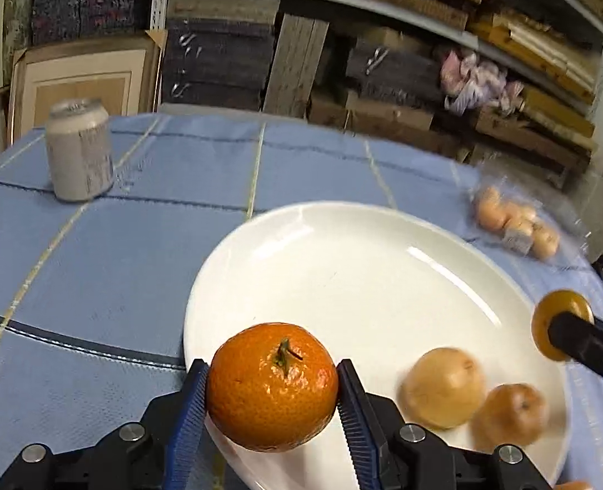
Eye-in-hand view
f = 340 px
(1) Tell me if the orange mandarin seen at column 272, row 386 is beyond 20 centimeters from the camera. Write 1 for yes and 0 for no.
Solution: 0
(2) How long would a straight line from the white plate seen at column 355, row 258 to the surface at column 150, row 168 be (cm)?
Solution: The white plate seen at column 355, row 258 and the surface at column 150, row 168 are 24.3 centimeters apart.
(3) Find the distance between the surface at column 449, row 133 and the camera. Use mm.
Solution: The camera sees the surface at column 449, row 133 at a depth of 1286 millimeters.
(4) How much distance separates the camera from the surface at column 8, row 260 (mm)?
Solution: In this image, the depth of the surface at column 8, row 260 is roughly 200 millimeters.
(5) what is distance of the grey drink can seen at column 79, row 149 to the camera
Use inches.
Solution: From where the picture was taken, the grey drink can seen at column 79, row 149 is about 9.7 inches away.
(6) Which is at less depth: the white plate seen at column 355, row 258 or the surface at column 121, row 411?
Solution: Of the white plate seen at column 355, row 258 and the surface at column 121, row 411, nearest the camera position is the surface at column 121, row 411.
